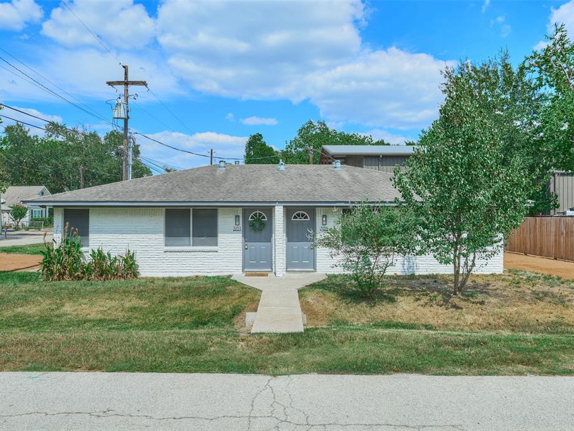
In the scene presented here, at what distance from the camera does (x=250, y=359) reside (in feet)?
18.8

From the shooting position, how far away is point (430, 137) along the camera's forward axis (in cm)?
975

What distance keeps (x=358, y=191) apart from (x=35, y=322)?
1037 centimetres

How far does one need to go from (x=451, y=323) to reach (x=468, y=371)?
10.9 ft

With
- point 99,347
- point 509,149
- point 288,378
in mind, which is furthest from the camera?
point 509,149

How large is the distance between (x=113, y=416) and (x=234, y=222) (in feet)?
31.7

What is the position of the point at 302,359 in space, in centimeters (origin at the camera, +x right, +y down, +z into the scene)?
(21, 205, 571)

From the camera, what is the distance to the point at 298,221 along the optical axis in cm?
1370

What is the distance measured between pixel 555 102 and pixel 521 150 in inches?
204

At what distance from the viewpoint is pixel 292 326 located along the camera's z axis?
753 centimetres

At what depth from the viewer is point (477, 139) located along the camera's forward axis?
896 centimetres

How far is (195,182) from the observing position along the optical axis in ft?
49.5

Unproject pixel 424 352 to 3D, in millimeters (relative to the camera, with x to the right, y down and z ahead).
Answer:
(2043, 2050, 6035)

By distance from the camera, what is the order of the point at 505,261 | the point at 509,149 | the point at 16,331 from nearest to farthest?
the point at 16,331, the point at 505,261, the point at 509,149

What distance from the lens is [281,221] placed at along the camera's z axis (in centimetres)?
1324

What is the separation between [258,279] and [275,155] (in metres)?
51.7

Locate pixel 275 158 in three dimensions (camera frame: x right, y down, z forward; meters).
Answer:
(-1.85, -8.73, 61.38)

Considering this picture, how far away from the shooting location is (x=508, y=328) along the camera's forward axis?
8.25 metres

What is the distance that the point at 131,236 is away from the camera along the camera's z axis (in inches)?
526

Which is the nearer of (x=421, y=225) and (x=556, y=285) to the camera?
(x=421, y=225)

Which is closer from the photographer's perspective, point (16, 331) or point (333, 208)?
point (16, 331)

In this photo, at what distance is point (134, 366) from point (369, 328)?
438 centimetres

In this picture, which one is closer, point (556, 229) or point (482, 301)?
point (482, 301)
